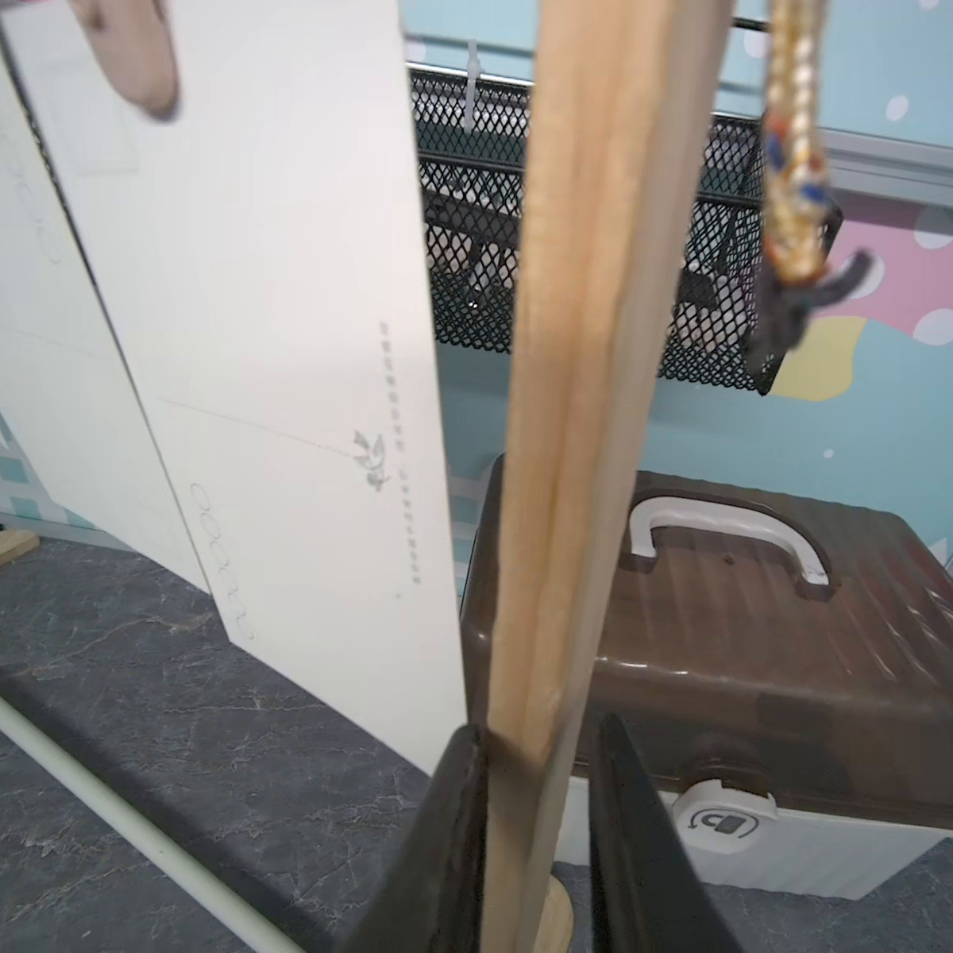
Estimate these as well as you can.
> How far does the TCP still need to travel forward to reach the level of the white rod @ column 224, row 904?
[a] 6.0 cm [b] 12.2 cm
b
> L/R offset to the white rod @ column 224, row 904 from the tips?
[a] 19.8 cm to the left [b] 19.8 cm to the right
a
> In the eye-in-hand camera, how far vertically is the white rod @ column 224, row 904 from the gripper's approach line?
[a] 29.9 cm down [b] 29.9 cm up
a
